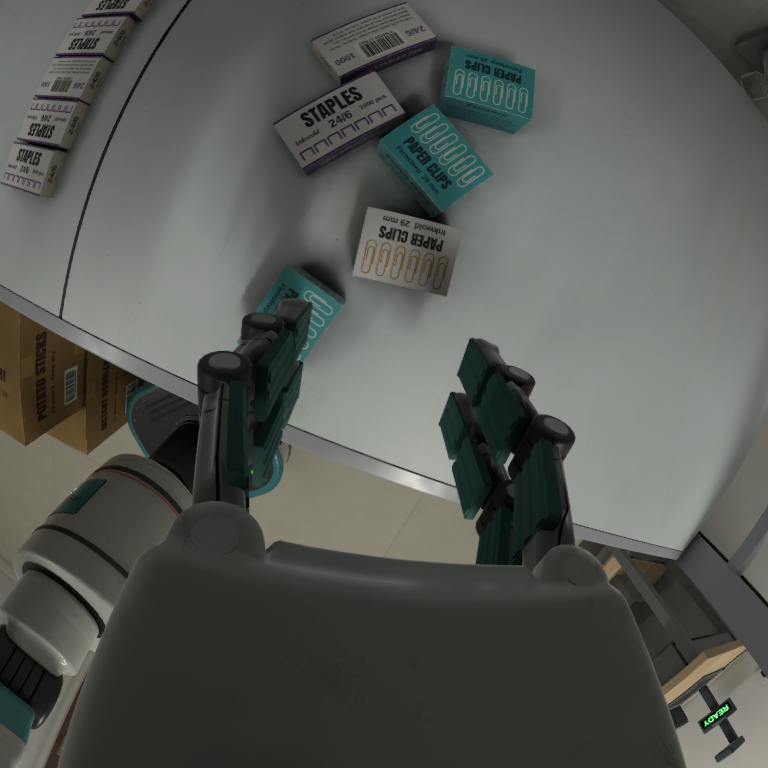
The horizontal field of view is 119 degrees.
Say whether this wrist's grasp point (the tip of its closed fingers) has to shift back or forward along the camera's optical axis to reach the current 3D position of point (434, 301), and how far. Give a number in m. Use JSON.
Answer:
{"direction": "forward", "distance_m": 0.075}

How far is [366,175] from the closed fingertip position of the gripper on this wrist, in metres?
0.136

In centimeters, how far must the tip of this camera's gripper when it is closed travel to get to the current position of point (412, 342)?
9.0

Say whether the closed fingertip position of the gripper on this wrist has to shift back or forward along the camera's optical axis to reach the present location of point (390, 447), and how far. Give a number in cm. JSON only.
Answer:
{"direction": "forward", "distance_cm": 10.6}

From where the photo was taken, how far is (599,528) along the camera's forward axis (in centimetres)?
29.8

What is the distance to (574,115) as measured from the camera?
18.4cm

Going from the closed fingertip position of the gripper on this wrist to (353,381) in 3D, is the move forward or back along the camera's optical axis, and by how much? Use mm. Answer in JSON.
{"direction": "forward", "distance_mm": 89}

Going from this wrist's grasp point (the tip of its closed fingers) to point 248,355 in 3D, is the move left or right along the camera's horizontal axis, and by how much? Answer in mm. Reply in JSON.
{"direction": "left", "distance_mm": 38}

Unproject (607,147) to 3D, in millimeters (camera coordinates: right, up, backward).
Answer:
(160, 169, -191)

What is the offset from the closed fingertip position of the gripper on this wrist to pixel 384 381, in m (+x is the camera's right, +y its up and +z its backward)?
(0.002, 0.003, -0.090)

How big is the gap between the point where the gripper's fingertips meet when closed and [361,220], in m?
0.115

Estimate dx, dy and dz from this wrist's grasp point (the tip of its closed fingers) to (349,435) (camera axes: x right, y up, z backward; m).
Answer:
(-0.022, -0.034, -0.101)

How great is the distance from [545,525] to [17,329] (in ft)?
2.938

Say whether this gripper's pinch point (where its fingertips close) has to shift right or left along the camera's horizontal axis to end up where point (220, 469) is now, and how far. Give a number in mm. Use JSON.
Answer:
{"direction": "left", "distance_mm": 29}

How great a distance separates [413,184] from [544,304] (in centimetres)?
11.7

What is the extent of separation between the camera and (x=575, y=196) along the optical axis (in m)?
0.204

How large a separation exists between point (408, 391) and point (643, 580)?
57.51 inches

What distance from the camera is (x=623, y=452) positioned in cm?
27.1

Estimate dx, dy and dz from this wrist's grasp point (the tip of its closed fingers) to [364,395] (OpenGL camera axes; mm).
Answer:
(-12, -6, -93)

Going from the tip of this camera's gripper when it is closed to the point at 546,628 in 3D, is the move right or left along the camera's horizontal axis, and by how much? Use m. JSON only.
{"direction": "right", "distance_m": 0.025}
